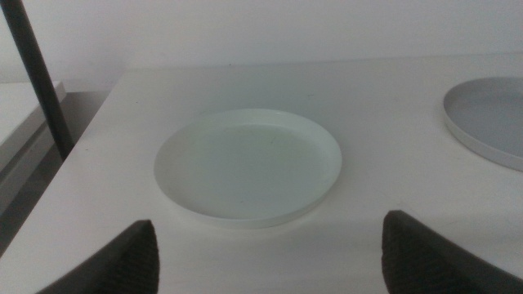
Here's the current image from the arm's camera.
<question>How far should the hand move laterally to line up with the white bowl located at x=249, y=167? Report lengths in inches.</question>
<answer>0.6 inches left</answer>
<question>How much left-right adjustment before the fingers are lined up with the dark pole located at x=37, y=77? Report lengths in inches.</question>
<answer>9.2 inches left</answer>
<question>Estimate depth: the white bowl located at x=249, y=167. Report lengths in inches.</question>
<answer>15.2 inches</answer>
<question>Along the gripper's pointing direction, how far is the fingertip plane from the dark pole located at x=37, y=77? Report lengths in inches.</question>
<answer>11.0 inches</answer>
